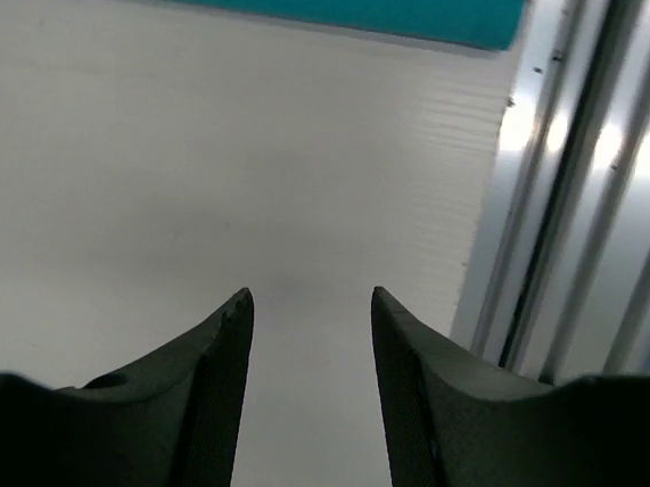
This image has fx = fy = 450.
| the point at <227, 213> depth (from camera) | 9 in |
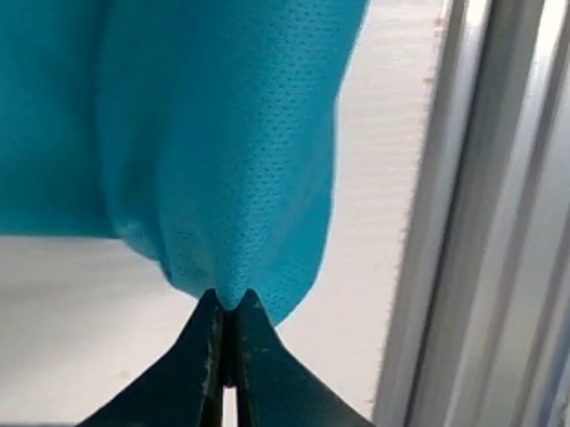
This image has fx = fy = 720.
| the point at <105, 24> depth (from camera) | 7 in |
